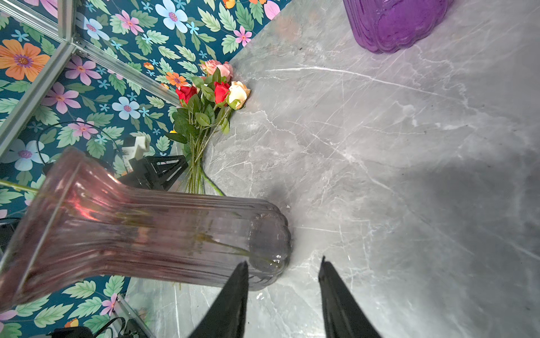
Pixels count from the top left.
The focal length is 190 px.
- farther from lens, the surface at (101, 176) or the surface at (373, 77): The surface at (373, 77)
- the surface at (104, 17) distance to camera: 561 millimeters
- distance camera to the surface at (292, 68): 361 millimeters
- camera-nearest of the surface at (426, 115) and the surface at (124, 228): The surface at (124, 228)
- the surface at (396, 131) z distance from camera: 195 millimeters
